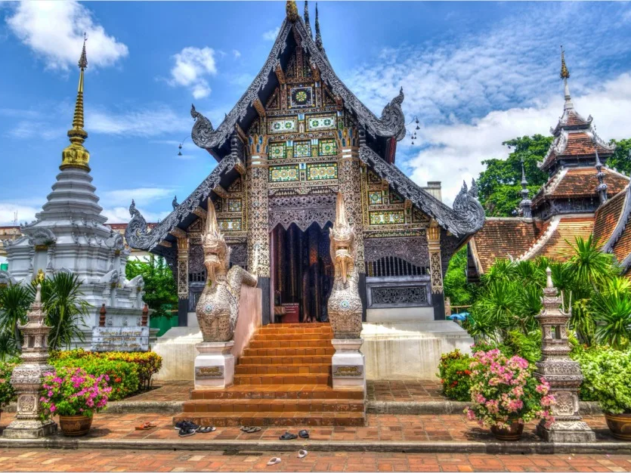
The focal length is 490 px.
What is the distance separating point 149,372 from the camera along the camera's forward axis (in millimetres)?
9415

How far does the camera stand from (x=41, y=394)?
21.2 ft

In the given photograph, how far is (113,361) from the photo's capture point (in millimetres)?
8652

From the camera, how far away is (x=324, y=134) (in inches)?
449

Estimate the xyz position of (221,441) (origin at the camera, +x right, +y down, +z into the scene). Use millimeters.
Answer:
(-1150, 2514, 6035)

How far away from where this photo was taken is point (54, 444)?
6.15 metres

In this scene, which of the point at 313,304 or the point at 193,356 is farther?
the point at 313,304

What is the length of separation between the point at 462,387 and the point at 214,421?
3773 millimetres

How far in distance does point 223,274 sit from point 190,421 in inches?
92.9

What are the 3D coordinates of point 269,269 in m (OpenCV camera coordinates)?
(-1.03, 0.73, 11.02)

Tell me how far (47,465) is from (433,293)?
7.65m

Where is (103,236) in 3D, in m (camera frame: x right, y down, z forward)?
(-7.48, -0.02, 17.28)

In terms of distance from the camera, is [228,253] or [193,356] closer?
[228,253]

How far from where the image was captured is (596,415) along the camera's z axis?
735 centimetres

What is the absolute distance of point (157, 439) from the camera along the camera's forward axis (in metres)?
6.20

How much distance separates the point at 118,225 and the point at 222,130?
2869 centimetres

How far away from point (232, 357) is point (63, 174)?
41.8 ft

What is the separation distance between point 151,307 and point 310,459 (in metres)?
22.9

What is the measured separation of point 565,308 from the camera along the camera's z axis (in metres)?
9.38

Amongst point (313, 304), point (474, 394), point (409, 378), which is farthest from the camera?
point (313, 304)

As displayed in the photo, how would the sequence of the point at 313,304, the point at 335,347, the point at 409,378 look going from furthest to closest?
the point at 313,304 → the point at 409,378 → the point at 335,347

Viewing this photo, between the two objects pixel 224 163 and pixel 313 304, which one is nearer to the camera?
pixel 224 163

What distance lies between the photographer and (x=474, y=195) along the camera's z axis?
9.98 meters
